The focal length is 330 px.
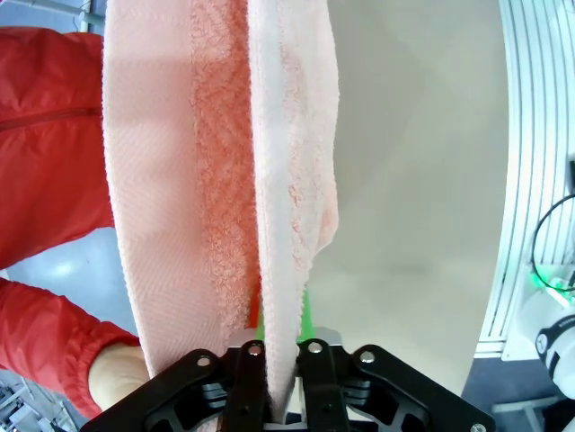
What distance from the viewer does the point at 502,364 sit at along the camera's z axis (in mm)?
1382

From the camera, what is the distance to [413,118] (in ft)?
1.38

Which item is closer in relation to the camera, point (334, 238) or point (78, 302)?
point (334, 238)

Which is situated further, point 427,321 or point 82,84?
point 427,321

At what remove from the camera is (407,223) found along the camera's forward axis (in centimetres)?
45.8

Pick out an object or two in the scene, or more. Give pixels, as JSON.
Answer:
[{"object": "towel", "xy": [225, 180]}]

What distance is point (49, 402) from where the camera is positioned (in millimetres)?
2741

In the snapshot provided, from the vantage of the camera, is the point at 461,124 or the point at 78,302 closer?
the point at 461,124

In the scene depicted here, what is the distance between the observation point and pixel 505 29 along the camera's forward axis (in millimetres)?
447

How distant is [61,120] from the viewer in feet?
1.25

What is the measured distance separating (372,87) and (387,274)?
0.28 m

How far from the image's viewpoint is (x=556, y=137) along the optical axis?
0.47 meters

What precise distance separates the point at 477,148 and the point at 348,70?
8.56 inches

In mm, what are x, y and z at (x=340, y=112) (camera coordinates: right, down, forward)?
(76, -155, 443)

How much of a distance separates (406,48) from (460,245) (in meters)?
0.30

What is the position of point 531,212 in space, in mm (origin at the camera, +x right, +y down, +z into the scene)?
(487, -16, 521)

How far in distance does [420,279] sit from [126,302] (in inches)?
74.50

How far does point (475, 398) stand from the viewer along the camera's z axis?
4.835 ft
